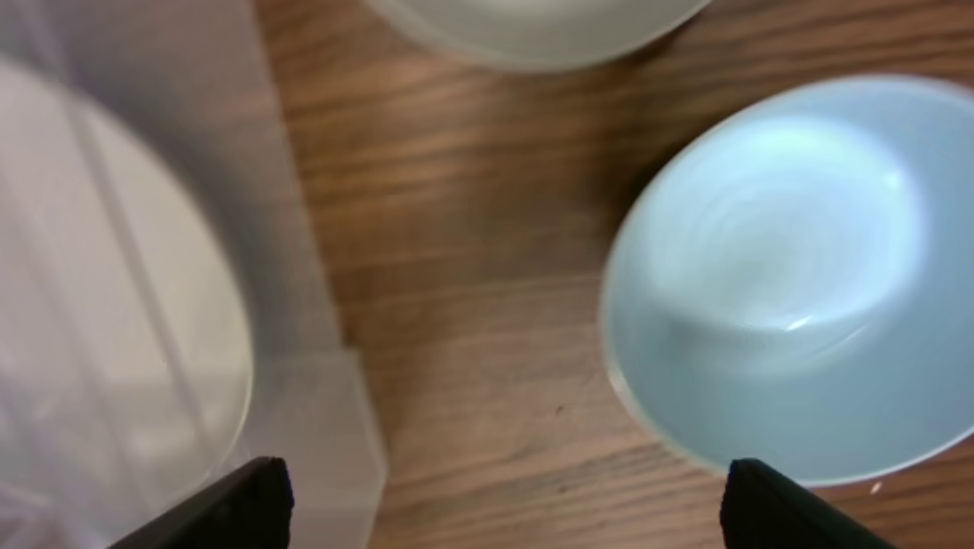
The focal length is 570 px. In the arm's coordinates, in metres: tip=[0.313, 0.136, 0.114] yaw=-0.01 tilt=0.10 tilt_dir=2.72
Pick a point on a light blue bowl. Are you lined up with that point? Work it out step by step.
Light blue bowl: pixel (831, 302)
Going straight down, the gripper lands at: (530, 254)
Error right in the picture: about 0.106 m
Error up in the picture: about -0.012 m
Picture right, in the arm's axes = (cos(yaw), sin(yaw)) = (cos(-0.01), sin(-0.01)) = (1.000, -0.010)
Picture up, in the arm's axes = (-sin(yaw), cos(yaw)) = (0.010, 1.000)
Move = error right * picture right + error up * picture up = 0.106 * (1.000, -0.010) + (-0.012) * (0.010, 1.000) = (0.106, -0.013) m
New position = tip + move = (0.313, 0.136) + (0.106, -0.013) = (0.419, 0.123) m
Distance to move = sqrt(0.106^2 + (-0.013)^2) = 0.107 m
Lined up (within 0.02 m)? 0.107 >= 0.02, so no
